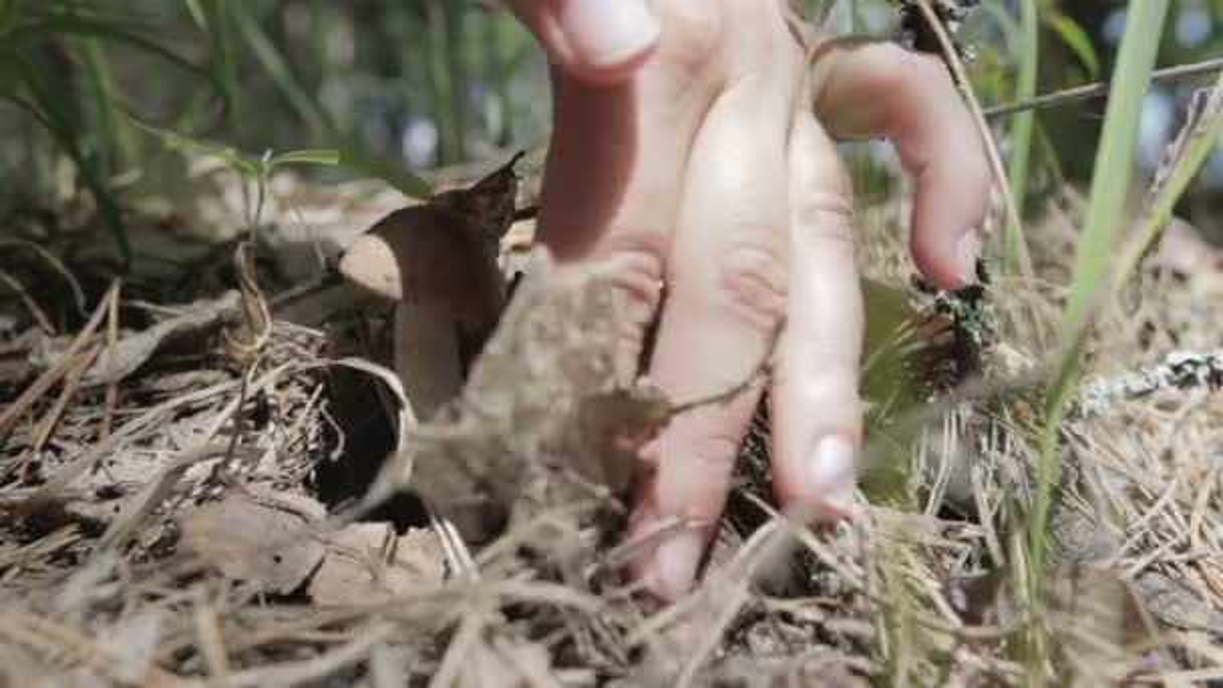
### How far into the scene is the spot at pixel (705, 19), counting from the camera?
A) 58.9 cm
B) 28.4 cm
B) 28.4 cm

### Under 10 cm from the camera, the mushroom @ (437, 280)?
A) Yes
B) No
B) No

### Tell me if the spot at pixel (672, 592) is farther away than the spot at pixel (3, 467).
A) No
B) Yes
A) No

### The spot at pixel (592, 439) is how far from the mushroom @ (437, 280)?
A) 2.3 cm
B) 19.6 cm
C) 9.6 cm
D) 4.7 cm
D) 4.7 cm

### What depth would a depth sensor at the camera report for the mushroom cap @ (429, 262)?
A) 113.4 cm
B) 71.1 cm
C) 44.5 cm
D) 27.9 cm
D) 27.9 cm

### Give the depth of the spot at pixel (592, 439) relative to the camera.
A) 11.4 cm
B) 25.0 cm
B) 25.0 cm

